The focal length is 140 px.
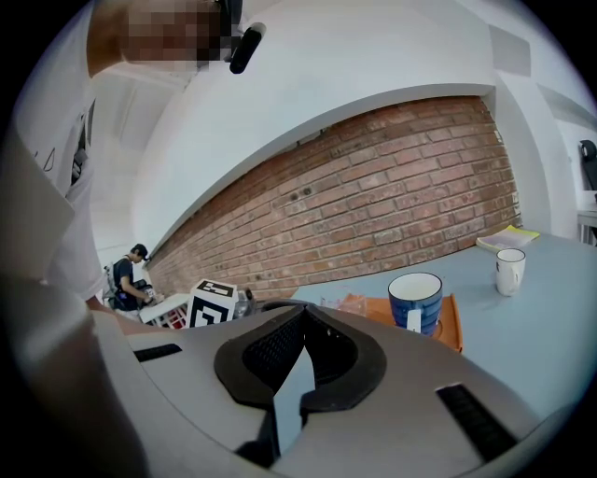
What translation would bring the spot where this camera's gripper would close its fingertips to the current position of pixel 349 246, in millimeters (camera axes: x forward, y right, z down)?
(497, 205, -18)

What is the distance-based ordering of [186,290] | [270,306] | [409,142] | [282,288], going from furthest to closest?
[186,290] → [282,288] → [409,142] → [270,306]

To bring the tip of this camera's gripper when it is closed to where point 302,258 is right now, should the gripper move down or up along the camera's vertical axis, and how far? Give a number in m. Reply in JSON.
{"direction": "down", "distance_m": 0.042}

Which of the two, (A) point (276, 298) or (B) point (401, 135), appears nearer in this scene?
(B) point (401, 135)

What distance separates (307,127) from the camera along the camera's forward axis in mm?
476

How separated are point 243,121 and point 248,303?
0.765 meters

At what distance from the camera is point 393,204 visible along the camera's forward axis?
0.508m

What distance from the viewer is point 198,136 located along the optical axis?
663 mm

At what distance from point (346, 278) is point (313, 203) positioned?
376 mm

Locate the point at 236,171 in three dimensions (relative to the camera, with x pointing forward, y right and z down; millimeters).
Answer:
(634, -343, -342)

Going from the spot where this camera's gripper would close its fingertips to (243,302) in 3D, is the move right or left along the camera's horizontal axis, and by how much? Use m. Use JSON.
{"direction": "left", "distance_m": 0.086}

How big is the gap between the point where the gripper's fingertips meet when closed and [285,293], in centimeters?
72.3

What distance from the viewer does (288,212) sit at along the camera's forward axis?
0.680m

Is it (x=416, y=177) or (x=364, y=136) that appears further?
(x=364, y=136)

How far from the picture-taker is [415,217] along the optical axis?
1.579ft

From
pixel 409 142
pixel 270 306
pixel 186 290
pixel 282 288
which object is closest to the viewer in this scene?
pixel 270 306

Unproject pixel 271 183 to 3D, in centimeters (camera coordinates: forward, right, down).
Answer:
(68.5, -16.5, -28.4)

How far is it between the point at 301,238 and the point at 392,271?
435mm

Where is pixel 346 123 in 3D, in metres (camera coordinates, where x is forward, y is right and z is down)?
(0.504, 0.184, -0.505)

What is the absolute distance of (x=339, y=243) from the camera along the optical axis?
617 millimetres

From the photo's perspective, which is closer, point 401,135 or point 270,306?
point 270,306

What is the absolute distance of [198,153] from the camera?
68.0cm

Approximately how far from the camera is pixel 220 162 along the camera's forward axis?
61.8 centimetres

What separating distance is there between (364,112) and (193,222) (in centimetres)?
136.9

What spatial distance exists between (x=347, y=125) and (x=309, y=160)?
0.232m

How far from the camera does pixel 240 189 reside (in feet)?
2.515

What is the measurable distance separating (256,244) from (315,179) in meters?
0.480
